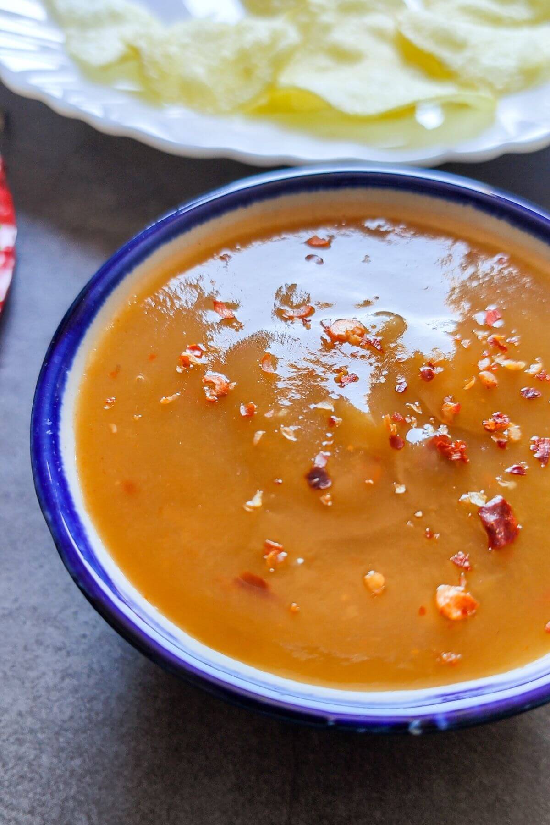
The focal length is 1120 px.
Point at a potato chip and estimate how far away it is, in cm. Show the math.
Location: (215, 60)
Endpoints: (143, 70), (296, 44)
Size in pixels = √((296 - 143)² + (70 - 44)²) = 155 px
Real size ≈ 4.1 cm
Depth = focal length × real size / size in pixels = 1120 × 4.1 / 155 = 29.6 cm
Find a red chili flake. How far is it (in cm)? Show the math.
Location: (499, 522)
Endpoints: (496, 496), (502, 546)
Size in pixels = √((502 - 496)² + (546 - 496)²) = 50 px
Real size ≈ 1.0 cm
Depth = focal length × real size / size in pixels = 1120 × 1.0 / 50 = 22.4 cm
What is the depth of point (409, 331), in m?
0.239
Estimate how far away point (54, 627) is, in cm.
24.8
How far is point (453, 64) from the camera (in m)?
0.298
